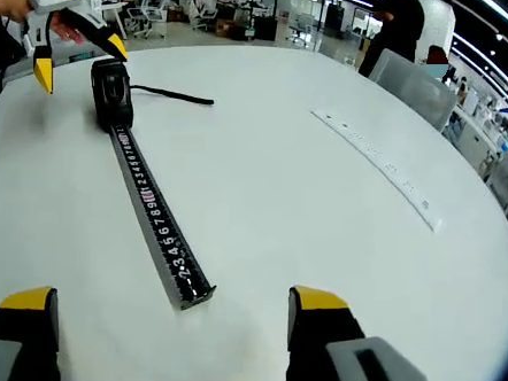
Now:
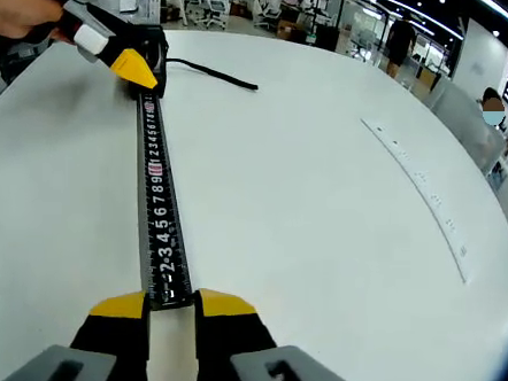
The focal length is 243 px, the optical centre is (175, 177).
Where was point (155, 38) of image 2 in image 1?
[119, 72]
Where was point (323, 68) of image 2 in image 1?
[268, 67]
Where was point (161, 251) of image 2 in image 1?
[175, 262]
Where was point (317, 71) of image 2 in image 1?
[264, 72]
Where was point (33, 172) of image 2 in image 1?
[33, 217]
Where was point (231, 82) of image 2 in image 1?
[188, 100]
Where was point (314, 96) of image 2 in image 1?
[265, 99]
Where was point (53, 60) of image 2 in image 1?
[15, 99]
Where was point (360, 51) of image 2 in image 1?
[299, 35]
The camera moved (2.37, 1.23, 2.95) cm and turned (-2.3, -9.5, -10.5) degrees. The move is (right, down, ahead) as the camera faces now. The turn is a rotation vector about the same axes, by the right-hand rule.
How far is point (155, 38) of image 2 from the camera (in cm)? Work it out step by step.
Match in image 1: (119, 72)
Lens distortion: too large to triangulate
Depth by eye ≈ 24.7 cm
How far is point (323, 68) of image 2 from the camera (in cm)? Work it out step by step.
Match in image 1: (268, 67)
Lens distortion: too large to triangulate
Depth by eye ≈ 46.3 cm
